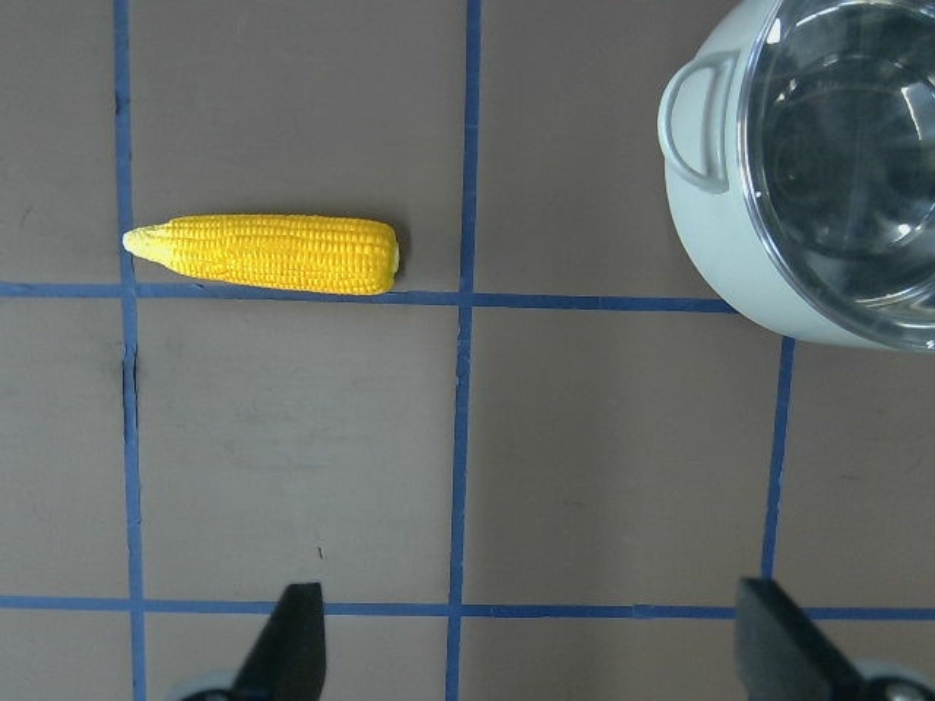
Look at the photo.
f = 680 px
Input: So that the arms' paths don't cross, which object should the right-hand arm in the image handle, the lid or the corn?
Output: The lid.
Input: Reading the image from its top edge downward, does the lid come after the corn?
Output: No.
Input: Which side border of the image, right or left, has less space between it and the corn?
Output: Left.
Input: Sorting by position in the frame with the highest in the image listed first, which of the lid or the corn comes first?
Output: The lid.
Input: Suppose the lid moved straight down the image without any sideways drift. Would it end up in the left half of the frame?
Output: No.
